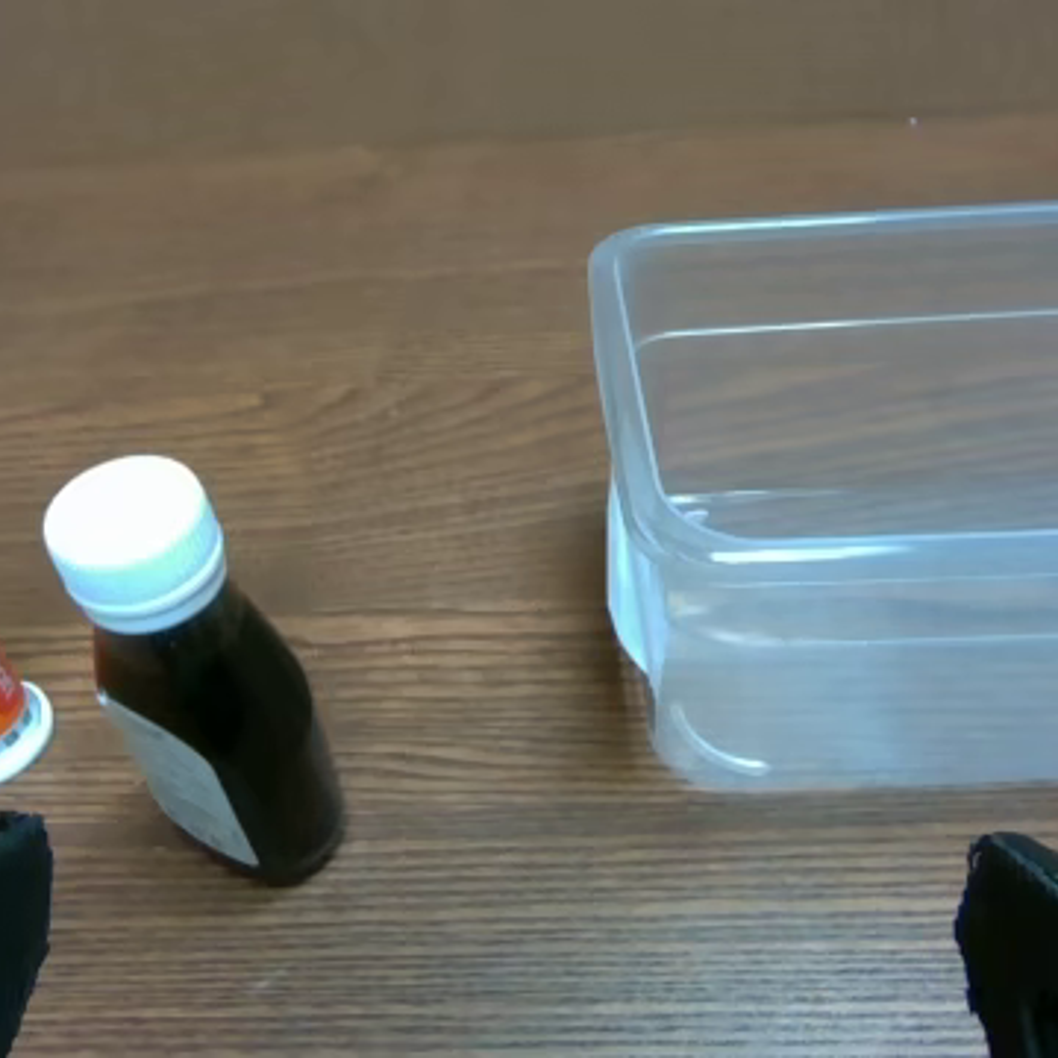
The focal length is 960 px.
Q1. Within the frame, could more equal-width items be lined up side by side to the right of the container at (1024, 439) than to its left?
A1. No.

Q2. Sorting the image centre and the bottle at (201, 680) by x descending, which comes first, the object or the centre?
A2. The centre.

